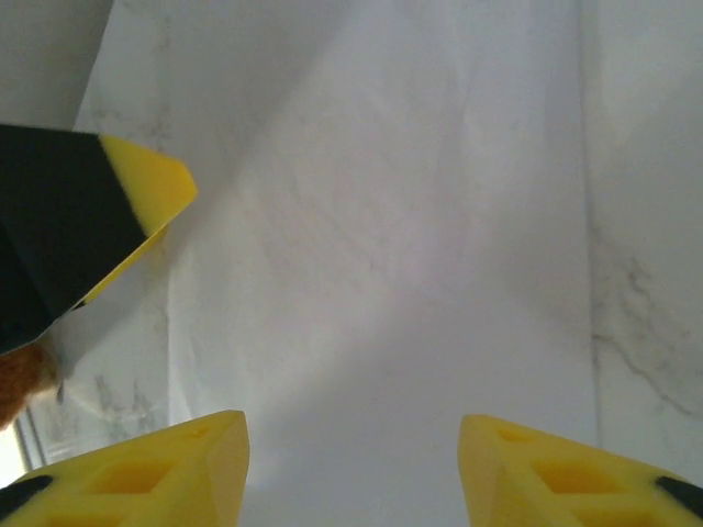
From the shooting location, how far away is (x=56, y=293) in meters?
0.13

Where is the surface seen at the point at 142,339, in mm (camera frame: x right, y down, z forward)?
(-127, 44, 262)

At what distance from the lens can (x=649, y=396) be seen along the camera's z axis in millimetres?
108

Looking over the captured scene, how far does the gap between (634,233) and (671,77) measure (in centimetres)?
4.0

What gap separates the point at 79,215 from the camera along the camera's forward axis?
0.429 feet

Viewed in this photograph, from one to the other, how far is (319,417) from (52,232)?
0.11 m

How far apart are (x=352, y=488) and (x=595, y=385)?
0.317 ft

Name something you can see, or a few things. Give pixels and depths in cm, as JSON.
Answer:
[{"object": "sheet", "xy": [385, 275], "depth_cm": 15.7}]

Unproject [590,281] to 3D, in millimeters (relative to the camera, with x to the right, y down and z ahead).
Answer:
(65, 4, 117)

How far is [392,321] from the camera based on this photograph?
0.508 feet

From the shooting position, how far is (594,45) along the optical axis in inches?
4.64

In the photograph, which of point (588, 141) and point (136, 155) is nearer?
point (588, 141)

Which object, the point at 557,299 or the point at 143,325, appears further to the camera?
the point at 143,325

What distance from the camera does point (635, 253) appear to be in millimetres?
111

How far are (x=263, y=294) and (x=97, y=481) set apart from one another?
13.4 cm

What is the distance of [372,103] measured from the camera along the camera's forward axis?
0.16 metres

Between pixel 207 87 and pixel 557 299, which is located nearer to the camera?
pixel 557 299

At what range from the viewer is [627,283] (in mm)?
112
